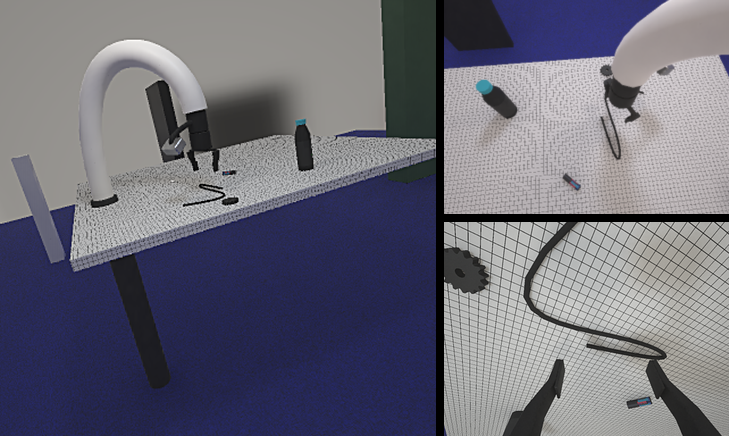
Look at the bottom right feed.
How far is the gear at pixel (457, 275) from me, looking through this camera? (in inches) 5.3 in
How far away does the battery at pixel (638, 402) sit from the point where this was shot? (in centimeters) 27.6 cm
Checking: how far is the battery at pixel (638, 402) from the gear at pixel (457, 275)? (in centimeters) 34.3 cm
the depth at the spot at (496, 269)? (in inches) 5.5 in
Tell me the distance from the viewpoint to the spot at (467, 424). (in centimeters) 35.6 cm
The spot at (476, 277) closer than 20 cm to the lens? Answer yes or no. yes
